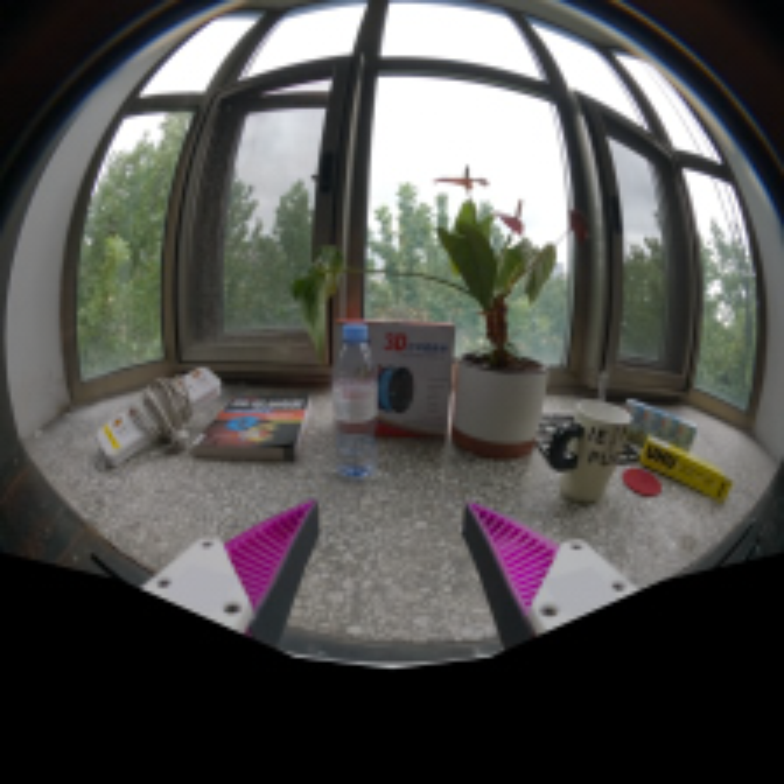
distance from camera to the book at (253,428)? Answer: The depth is 51.8 centimetres.
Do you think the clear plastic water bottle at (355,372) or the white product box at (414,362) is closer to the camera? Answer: That would be the clear plastic water bottle.
